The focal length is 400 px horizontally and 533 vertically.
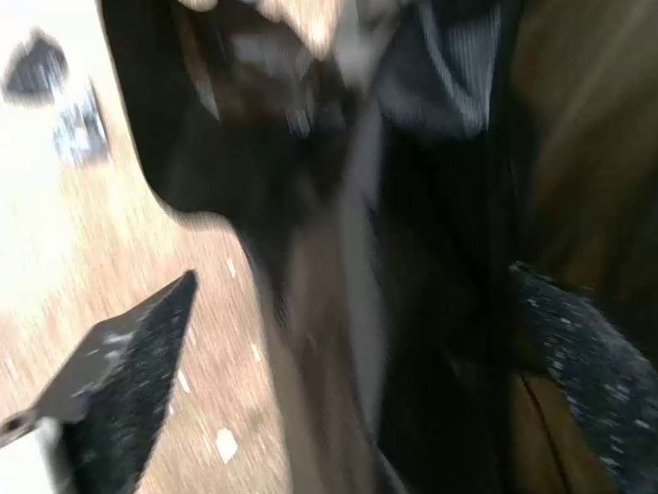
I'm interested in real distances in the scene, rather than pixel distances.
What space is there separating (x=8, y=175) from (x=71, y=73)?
0.094 m

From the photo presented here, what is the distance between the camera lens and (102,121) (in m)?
0.379

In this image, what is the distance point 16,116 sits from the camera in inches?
14.38

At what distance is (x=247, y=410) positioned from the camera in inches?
13.66

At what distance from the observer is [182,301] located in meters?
0.116

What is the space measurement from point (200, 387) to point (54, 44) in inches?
11.56

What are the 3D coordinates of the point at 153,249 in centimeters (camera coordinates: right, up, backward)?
(-15.9, -0.2, -35.9)

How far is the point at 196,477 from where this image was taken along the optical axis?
1.102 feet

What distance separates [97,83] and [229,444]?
0.289 m

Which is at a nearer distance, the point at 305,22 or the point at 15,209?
the point at 15,209

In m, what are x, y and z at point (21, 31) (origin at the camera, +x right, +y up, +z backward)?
(-0.304, 0.159, -0.386)

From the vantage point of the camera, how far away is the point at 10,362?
316 millimetres

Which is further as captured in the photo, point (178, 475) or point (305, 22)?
point (305, 22)

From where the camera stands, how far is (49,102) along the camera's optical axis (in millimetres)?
375

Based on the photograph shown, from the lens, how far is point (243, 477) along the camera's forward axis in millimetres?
338

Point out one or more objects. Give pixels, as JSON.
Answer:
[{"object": "bag", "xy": [421, 278]}]

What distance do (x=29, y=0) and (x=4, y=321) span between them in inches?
9.72
